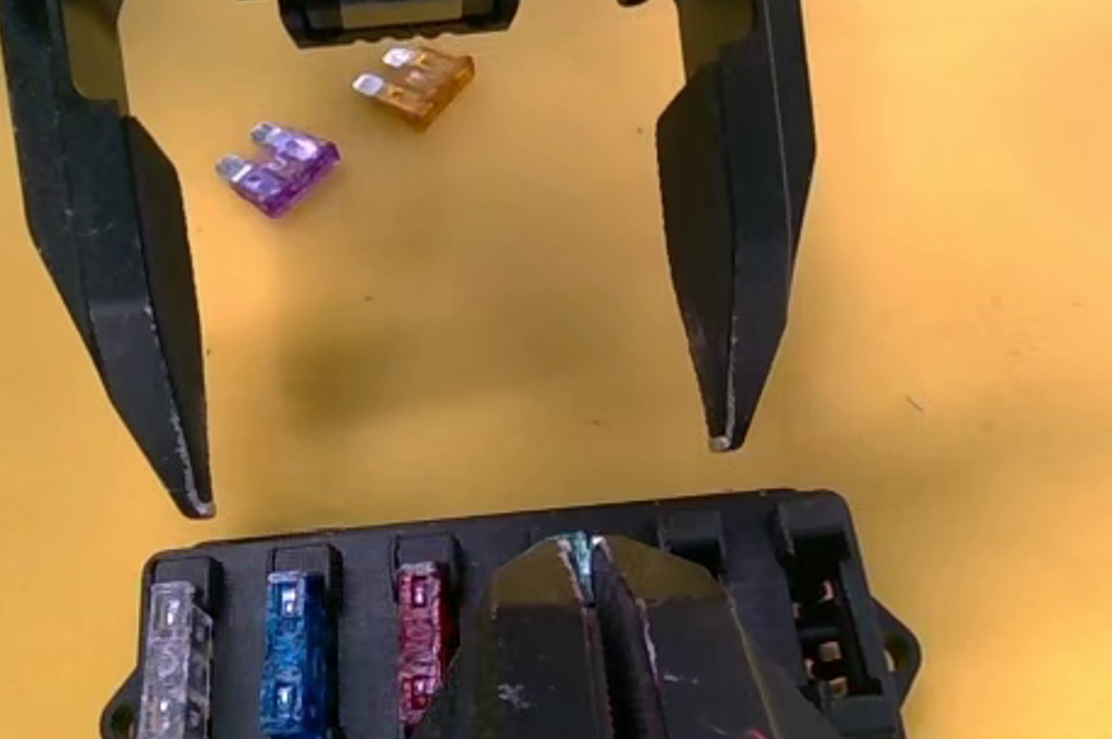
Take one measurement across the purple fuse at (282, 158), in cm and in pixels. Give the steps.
Real span ≈ 1.7 cm
Endpoints: (242, 196), (308, 135)
Span in pixels = √((308 - 242)² + (196 - 135)²) = 90 px
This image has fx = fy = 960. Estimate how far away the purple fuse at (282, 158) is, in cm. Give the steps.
Distance from the camera = focal length × real span / span in pixels = 960 × 1.7 / 90 = 18.1 cm
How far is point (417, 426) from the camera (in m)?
0.157
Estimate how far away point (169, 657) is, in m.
0.111
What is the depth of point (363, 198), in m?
0.178
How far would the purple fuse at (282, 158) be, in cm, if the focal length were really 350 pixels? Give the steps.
Distance from the camera = focal length × real span / span in pixels = 350 × 1.7 / 90 = 6.6 cm
